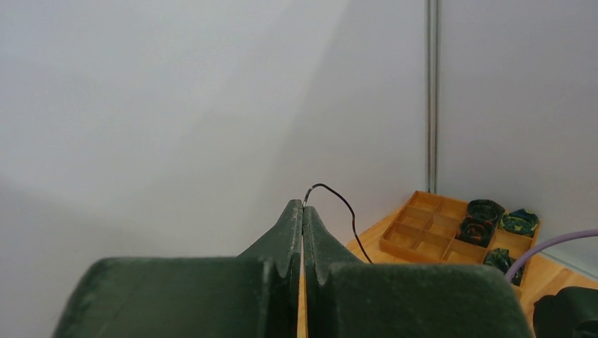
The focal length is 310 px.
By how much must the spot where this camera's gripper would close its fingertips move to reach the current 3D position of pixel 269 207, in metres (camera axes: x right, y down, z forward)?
(-0.085, 0.067, 0.590)

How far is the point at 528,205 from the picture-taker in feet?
2.710

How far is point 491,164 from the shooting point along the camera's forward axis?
86.2 centimetres

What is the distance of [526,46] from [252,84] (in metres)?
0.618

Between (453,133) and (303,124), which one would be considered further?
(453,133)

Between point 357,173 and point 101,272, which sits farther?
point 357,173

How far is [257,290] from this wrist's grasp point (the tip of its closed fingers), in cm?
11.5

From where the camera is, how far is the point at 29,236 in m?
0.491

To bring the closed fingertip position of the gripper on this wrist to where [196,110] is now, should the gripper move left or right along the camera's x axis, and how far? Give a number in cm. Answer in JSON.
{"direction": "left", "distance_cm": 20.3}

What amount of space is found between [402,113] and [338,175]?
270mm

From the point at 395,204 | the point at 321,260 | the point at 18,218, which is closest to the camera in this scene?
the point at 321,260

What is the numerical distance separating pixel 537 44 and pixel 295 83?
0.537 m

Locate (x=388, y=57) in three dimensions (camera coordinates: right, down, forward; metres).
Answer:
(0.219, -0.298, 0.786)

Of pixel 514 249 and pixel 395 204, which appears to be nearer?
pixel 514 249

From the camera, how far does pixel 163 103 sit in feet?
1.759

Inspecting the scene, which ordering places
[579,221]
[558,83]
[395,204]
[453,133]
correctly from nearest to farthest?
[558,83] → [579,221] → [453,133] → [395,204]

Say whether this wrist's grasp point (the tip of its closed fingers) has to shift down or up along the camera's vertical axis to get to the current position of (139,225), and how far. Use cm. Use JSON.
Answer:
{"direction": "down", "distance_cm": 8.5}

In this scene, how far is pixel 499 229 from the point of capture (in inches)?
31.73

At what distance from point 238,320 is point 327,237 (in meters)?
0.070

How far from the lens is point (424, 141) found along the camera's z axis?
3.256ft

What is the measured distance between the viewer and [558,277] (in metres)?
0.712

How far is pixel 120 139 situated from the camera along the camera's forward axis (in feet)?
1.696

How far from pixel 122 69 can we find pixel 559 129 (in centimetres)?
90.8

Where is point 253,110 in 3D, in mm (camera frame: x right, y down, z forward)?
(-106, -128, 635)

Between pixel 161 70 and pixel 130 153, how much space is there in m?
0.156

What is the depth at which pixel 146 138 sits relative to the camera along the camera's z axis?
540mm

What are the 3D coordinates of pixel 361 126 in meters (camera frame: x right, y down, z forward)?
(0.153, -0.123, 0.816)
